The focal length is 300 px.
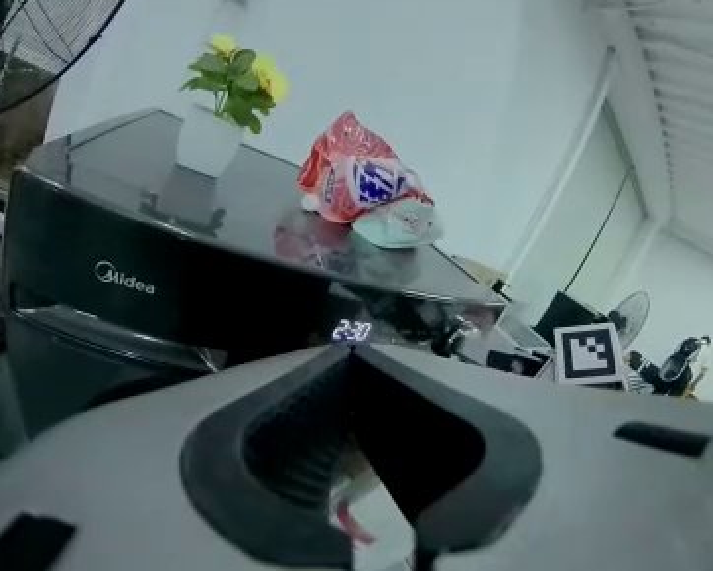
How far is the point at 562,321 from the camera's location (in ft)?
6.933

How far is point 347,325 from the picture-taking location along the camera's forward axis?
0.960 feet

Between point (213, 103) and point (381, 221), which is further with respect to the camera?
point (381, 221)

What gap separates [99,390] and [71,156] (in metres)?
0.208

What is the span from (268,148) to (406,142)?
0.529m

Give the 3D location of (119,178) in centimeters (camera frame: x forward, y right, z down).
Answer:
(19.0, -19.4, -7.6)

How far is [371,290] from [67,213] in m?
0.250

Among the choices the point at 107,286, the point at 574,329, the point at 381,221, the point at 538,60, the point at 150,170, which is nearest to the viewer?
the point at 107,286

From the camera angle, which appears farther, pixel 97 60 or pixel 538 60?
pixel 538 60

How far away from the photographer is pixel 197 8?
51.7 centimetres

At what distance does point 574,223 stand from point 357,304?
282.0 cm

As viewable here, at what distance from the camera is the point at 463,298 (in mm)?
378

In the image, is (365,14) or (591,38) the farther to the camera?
(591,38)

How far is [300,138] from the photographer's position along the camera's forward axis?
0.875 metres

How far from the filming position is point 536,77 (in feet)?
3.617

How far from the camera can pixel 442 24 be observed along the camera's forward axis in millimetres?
792

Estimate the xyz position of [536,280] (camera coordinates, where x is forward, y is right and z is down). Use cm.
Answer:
(245.1, 157.8, 2.1)

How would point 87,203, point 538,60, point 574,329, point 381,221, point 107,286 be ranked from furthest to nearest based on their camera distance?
point 538,60, point 381,221, point 574,329, point 107,286, point 87,203

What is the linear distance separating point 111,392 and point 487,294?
0.482 meters

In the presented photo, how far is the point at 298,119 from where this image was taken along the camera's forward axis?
2.729ft

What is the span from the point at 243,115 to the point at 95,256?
0.198m

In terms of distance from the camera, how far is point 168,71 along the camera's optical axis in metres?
0.596

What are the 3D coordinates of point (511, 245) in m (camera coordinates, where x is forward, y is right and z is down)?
(1.743, 0.964, -0.215)
